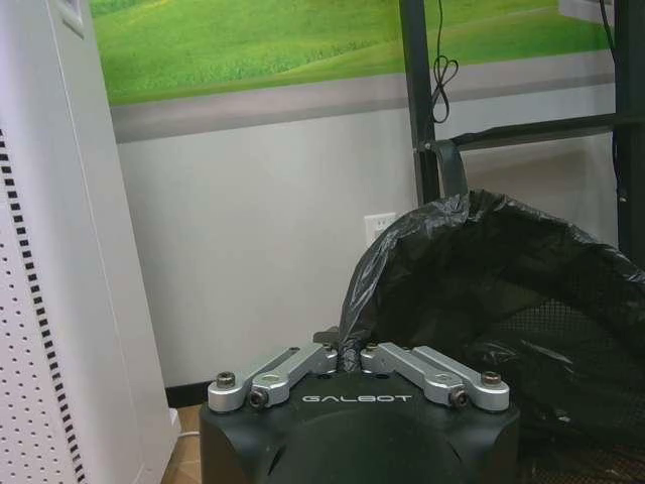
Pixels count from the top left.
Of point column 188, row 331 and point column 47, row 56, which one is farther from the camera? Answer in a sentence.
It's point column 188, row 331.

In three-dimensional space, how far apart are point column 188, row 331 and point column 335, row 201 in centimeters? A rough figure will do. Answer in a sentence.
I get 50 centimetres.

Report the point-to-point distance between point column 182, row 29 and point column 195, row 265. Give it in centimeters. A rough figure will do. Tell me briefly.
Best guess: 56 centimetres.

Tell me how far into the scene point column 182, row 29 sits, measured from the camera. Give it in centimeters. A rough figure will do. Answer in a sentence.
The camera is 91 centimetres from point column 182, row 29.

Please report the distance between the lens and point column 255, row 179. Give it in centimeters. A rough figure will do. Tell me briefly.
Estimated at 98 centimetres.

